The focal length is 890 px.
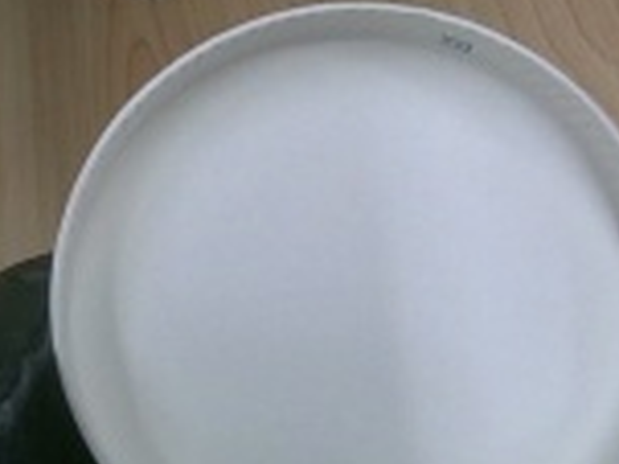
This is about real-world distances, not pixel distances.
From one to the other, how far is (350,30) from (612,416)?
0.04 metres

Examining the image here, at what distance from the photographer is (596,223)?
0.271 feet

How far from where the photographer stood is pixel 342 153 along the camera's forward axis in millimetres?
83

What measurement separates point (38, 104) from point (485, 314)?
217mm

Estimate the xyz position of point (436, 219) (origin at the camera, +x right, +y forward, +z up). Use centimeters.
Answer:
(1.1, 8.2, 0.1)

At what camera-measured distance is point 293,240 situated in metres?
0.08

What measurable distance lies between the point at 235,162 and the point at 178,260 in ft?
0.04

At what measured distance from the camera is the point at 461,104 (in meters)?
0.08

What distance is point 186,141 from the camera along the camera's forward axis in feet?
0.27

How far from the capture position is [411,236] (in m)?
0.08

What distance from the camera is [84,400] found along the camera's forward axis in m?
0.07

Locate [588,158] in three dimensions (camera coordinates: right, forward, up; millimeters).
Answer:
(25, 83, 7)

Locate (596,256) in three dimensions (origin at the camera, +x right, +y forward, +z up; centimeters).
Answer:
(2.6, 8.2, -0.2)

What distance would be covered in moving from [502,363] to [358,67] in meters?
0.03

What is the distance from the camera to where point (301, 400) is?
0.251 feet

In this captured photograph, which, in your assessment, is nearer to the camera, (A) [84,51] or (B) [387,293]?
(B) [387,293]

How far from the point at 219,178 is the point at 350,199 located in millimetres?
12

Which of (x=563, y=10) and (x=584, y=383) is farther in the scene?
(x=563, y=10)

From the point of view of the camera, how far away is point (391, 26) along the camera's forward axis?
8.4 centimetres

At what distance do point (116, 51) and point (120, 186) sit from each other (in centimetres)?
20.6
